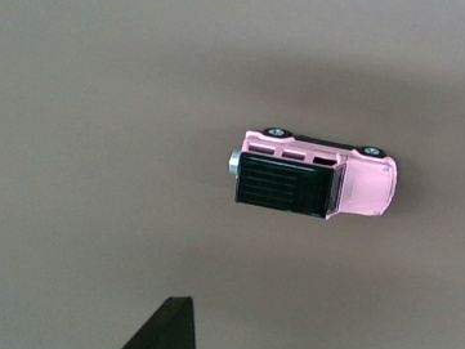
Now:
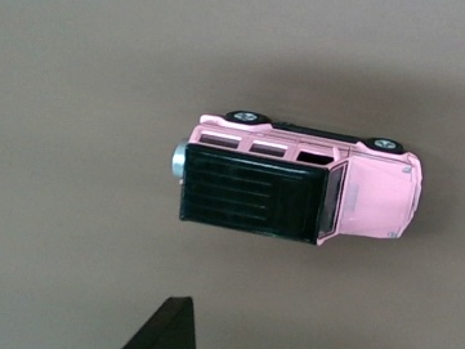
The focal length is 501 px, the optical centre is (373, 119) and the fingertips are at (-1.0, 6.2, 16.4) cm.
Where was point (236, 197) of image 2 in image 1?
[273, 187]
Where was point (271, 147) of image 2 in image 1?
[295, 154]
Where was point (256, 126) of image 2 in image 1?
[284, 139]
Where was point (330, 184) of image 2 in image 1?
[334, 179]
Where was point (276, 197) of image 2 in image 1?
[299, 187]
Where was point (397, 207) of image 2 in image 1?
[380, 194]
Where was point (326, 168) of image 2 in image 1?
[332, 168]
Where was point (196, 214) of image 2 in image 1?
[246, 198]
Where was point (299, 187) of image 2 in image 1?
[314, 180]
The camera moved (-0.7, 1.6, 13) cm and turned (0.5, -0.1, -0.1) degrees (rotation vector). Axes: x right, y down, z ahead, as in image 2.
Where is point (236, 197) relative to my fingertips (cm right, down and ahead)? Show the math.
Same point in image 1: (273, 187)
Lens distortion: small
Without the rotation = (273, 187) rotated by (-0.5, 0.1, 0.1) degrees = (274, 191)
Shift in x = 274 − 236 = 38 px
Pixels from centre = 274 − 373 = -99 px
Depth = (focal length × move right − pixels from centre × move ahead) ÷ shift = (501 × (-0.7) − (-99) × 13) ÷ 38 = (-350.7 − (-1287)) ÷ 38 = 936.3 ÷ 38 = 24.6 cm
Right of the camera = (x − centre x) × depth ÷ focal length = (236 − 373) × 24.6 ÷ 501 = -6.7 cm
Down from the camera = (y − centre y) × depth ÷ focal length = (197 − 119) × 24.6 ÷ 501 = 3.8 cm
From the fingertips = (right, down, depth) − fingertips = (-6.7, 3.8, 24.6) − (-1.0, 6.2, 16.4) = (-5.7, -2.4, 8.2) cm
Would the fingertips close on that exact spot? no
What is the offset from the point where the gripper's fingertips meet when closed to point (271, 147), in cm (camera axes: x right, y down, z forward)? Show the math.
Same point in image 1: (295, 154)
Lens distortion: small
Without the rotation = (295, 154) rotated by (-0.5, 0.1, 0.1) degrees = (296, 158)
Shift in x = 296 − 271 = 25 px
Pixels from centre = 296 − 373 = -77 px
Depth = (focal length × move right − pixels from centre × move ahead) ÷ shift = (501 × (-0.7) − (-77) × 13) ÷ 25 = (-350.7 − (-1001)) ÷ 25 = 650.3 ÷ 25 = 26.0 cm
Right of the camera = (x − centre x) × depth ÷ focal length = (271 − 373) × 26.0 ÷ 501 = -5.3 cm
Down from the camera = (y − centre y) × depth ÷ focal length = (147 − 119) × 26.0 ÷ 501 = 1.5 cm
From the fingertips = (right, down, depth) − fingertips = (-5.3, 1.5, 26.0) − (-1.0, 6.2, 16.4) = (-4.3, -4.7, 9.6) cm
Would the fingertips close on that exact spot? no
